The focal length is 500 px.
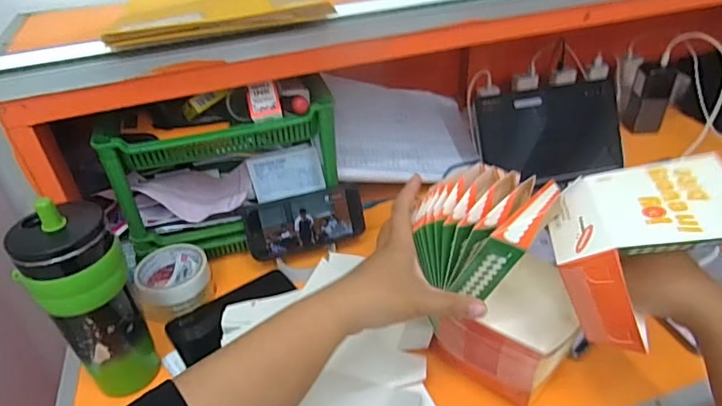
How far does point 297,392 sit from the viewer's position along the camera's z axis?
0.370 meters

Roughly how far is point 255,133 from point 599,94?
57.0 centimetres

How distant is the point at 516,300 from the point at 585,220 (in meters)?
0.157

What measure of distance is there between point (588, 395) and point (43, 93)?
26.45 inches

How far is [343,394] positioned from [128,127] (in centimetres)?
43.1

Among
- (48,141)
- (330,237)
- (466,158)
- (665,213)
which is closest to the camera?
(665,213)

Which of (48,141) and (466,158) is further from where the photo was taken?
(466,158)

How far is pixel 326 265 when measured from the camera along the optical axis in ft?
2.126

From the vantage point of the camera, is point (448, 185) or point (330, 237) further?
point (330, 237)

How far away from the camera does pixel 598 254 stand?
1.292 feet

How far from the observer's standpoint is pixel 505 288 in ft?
1.834

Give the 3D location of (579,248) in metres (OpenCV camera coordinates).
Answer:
(0.180, 0.038, 0.409)

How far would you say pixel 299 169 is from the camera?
2.432ft

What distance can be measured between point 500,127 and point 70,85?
0.604 metres

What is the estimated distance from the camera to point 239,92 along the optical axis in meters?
0.642

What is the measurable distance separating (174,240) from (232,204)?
9.3 centimetres

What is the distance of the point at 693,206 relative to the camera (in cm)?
39.5

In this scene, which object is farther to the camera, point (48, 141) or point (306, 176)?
point (306, 176)

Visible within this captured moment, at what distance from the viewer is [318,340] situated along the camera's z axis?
1.255 ft

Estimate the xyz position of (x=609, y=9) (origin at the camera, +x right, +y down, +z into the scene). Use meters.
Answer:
(0.338, -0.263, 0.678)

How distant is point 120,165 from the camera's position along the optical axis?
601 mm

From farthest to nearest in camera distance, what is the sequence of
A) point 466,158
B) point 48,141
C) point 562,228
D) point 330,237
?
point 466,158 > point 330,237 > point 48,141 > point 562,228

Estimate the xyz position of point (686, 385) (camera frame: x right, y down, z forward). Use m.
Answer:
(0.326, 0.183, 0.498)
